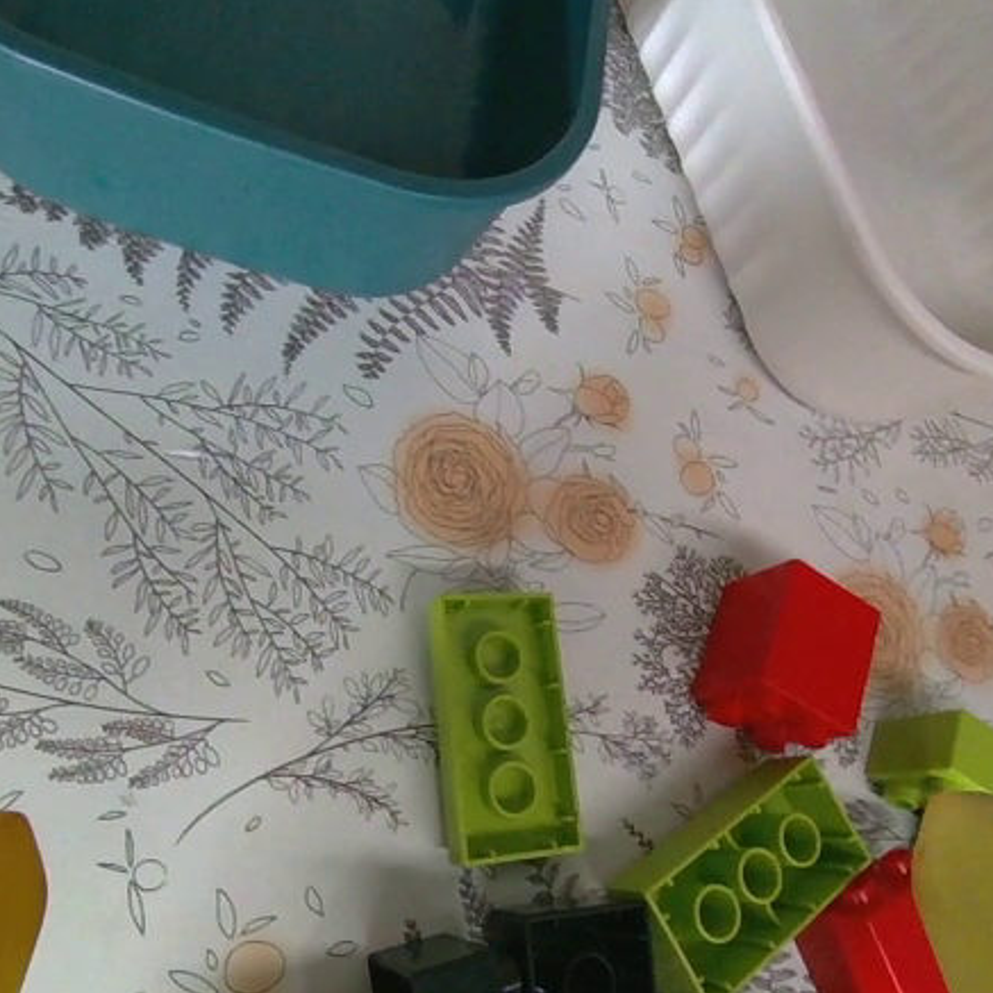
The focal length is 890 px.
**Approaching the lime brick at [505, 723] to sweep it apart from the red brick at [787, 651]: come at it from the left or right, in camera terms?
A. right
B. left**
A. right

**If you pull the red brick at [787, 651] toward the centre of the photo, on which side of it are you, right or left?
A. right
B. left**
B. left

